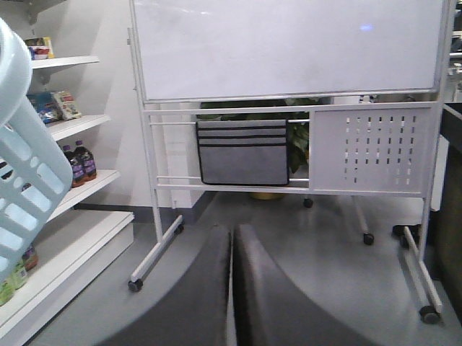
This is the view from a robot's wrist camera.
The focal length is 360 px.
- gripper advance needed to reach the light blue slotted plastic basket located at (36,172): 0.124 m
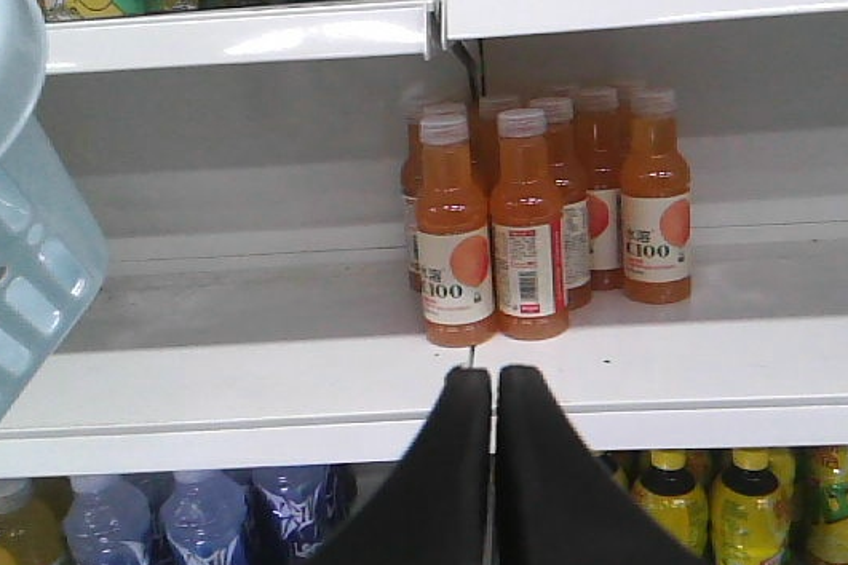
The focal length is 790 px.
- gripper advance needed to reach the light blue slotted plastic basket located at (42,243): 0.125 m
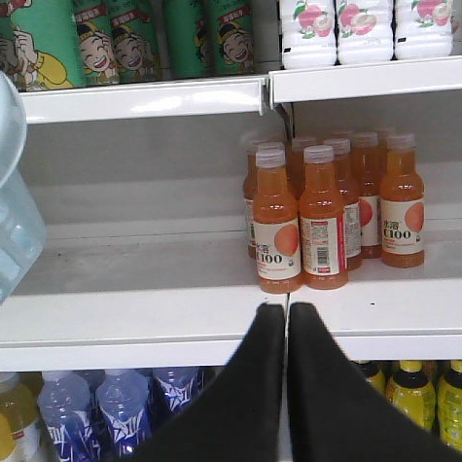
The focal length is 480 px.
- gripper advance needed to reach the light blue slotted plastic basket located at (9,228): 0.116 m
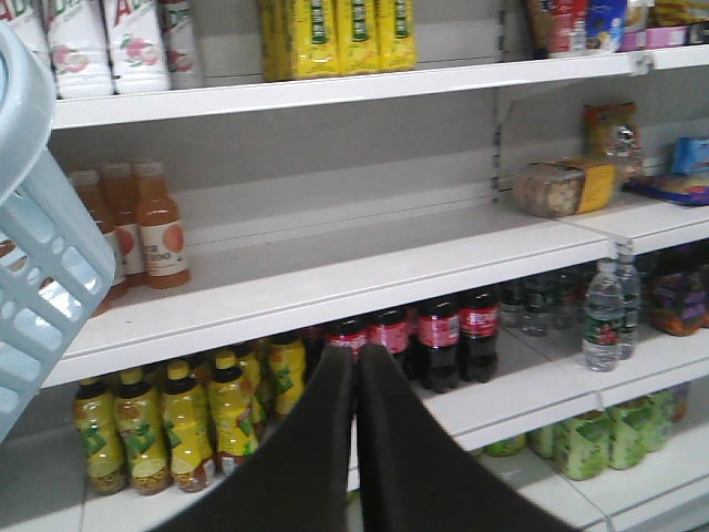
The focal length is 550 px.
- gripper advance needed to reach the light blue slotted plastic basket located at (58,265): 0.120 m
